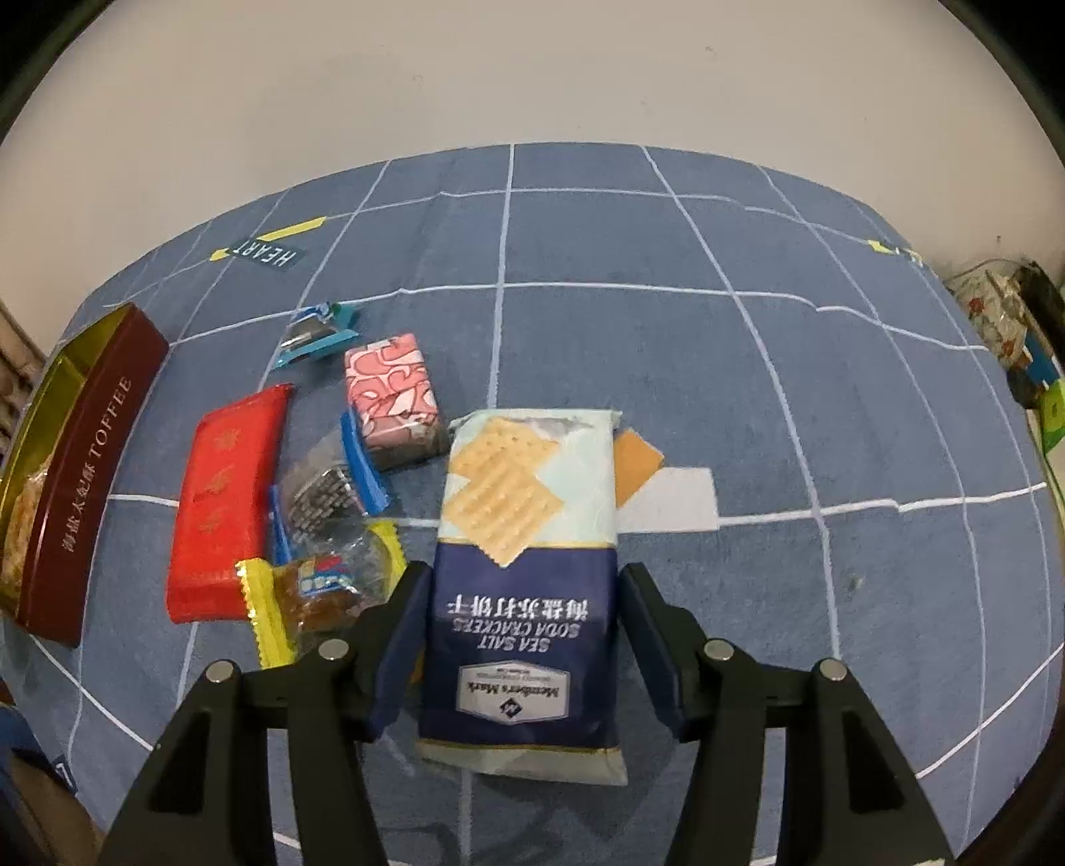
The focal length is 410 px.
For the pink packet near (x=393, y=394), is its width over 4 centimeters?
nope
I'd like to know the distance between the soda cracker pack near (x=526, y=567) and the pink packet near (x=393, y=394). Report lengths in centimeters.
approximately 7.6 centimeters
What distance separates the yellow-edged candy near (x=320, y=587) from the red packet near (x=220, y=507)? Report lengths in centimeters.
approximately 7.0 centimeters
